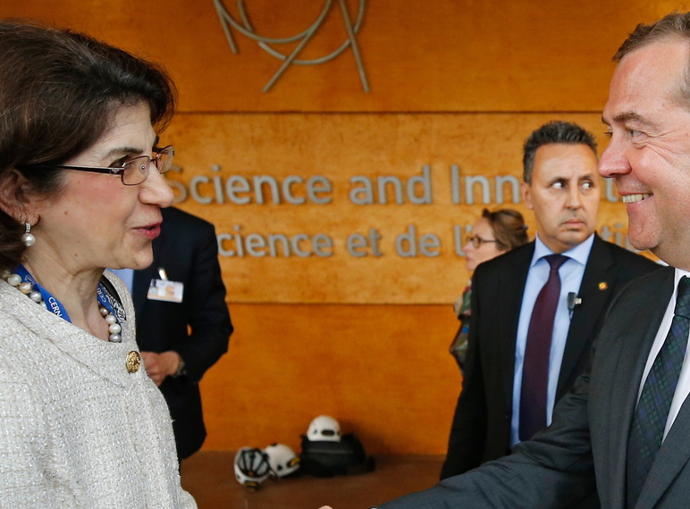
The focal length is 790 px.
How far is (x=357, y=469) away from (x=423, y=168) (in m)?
2.25

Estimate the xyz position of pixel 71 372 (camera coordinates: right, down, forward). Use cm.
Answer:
(-42, 18, 121)

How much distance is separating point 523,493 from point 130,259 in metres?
1.03

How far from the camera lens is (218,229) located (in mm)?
5864

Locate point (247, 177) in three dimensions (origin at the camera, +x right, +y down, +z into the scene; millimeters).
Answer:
(-703, -551, 5803)

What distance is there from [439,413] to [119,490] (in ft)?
16.2

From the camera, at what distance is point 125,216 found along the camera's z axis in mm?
1349

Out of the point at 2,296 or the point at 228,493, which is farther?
the point at 228,493

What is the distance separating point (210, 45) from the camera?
566 centimetres

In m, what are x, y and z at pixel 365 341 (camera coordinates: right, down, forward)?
(0.16, 0.67, 5.94)

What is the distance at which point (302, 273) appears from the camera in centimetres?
591

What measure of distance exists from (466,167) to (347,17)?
4.27ft

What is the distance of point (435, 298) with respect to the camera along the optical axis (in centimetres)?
581

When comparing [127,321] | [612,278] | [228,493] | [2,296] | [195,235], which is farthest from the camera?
[228,493]

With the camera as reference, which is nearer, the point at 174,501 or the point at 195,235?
the point at 174,501

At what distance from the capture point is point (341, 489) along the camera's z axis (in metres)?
5.30

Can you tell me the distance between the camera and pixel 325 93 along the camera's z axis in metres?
5.67

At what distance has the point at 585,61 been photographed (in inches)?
213

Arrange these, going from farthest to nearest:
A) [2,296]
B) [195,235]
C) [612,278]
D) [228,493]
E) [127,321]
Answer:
[228,493] → [195,235] → [612,278] → [127,321] → [2,296]

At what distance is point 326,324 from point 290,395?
64 centimetres

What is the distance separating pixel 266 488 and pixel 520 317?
3064 mm

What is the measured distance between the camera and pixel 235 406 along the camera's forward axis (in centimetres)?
613

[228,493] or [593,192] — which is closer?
[593,192]
